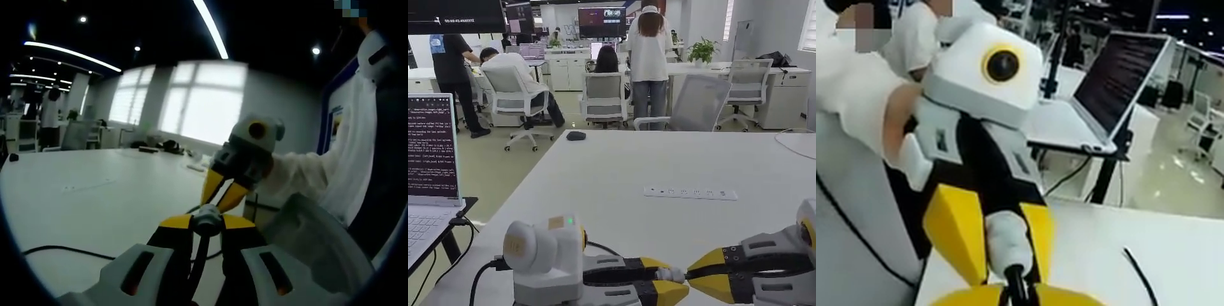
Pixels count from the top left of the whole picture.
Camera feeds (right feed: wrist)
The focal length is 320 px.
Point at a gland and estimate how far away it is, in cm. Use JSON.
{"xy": [1009, 252], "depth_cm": 12.9}
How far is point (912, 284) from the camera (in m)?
0.38
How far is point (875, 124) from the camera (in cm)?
26.2
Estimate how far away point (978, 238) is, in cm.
13.3
